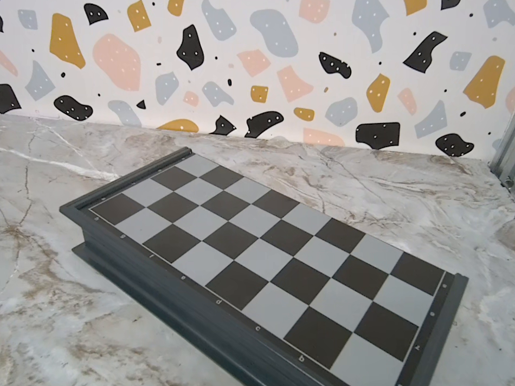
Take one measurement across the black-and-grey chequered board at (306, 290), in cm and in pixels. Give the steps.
Physical size ≈ 22.5 cm
Edge pixels: (114, 194), (419, 347)
Size in the image = sqrt((419 - 114)^2 + (347 - 194)^2) = 341 px
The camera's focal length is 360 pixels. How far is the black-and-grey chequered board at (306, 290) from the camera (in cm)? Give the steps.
Depth = focal length * physical size / size in the image = 360 * 22.5 / 341 = 23.8 cm
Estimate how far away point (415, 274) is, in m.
0.231
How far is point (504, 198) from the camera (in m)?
0.381
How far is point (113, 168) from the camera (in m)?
0.373
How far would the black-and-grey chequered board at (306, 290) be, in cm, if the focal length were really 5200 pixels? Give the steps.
Depth = focal length * physical size / size in the image = 5200 * 22.5 / 341 = 343.1 cm
